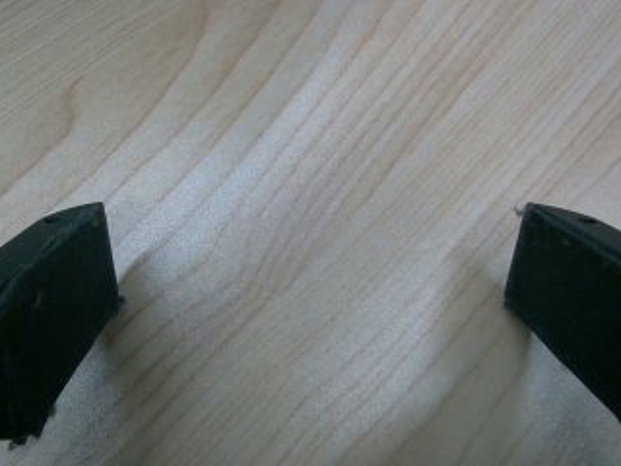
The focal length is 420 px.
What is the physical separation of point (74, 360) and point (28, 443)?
0.107ft

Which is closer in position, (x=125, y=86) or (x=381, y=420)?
(x=381, y=420)

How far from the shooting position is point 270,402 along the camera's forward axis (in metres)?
0.090

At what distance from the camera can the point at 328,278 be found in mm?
101

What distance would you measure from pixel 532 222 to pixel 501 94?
59 mm

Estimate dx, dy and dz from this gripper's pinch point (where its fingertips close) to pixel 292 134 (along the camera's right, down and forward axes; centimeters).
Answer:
(-0.7, -2.9, 0.4)

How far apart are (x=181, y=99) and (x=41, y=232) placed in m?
0.063

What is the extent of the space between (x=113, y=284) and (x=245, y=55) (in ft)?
0.257

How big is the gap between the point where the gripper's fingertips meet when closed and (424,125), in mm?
44

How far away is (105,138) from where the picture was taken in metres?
0.111

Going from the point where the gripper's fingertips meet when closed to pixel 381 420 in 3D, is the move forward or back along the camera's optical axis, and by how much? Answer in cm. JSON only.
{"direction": "back", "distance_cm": 2.2}

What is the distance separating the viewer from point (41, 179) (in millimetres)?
105

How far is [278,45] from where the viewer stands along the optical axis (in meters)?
0.128

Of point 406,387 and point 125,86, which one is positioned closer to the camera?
point 406,387

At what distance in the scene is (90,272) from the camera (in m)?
0.074

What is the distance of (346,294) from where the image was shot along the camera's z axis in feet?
0.328

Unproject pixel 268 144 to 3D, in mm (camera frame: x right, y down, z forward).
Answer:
(-12, -24, 114)

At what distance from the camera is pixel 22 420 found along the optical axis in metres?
0.056

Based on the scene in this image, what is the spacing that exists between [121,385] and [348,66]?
105 mm

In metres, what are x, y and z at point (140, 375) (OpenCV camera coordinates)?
(-0.037, 0.031, 0.089)

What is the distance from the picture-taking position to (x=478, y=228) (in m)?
0.109

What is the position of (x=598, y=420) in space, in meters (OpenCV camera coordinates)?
(0.061, 0.040, 0.094)

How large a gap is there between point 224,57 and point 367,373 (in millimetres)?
97

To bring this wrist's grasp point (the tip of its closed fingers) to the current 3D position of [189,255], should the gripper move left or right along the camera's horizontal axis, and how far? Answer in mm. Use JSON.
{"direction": "left", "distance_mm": 32}
